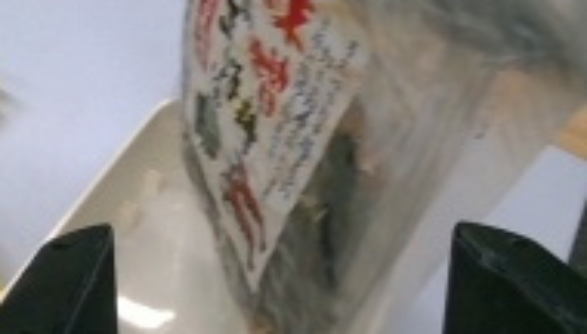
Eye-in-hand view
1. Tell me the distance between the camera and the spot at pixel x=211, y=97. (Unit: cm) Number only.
26.9
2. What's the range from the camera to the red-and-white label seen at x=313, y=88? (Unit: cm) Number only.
20.1
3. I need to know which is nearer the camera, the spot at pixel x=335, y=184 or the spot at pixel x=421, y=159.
spot at pixel x=421, y=159
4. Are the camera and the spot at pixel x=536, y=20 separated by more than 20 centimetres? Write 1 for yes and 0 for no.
0
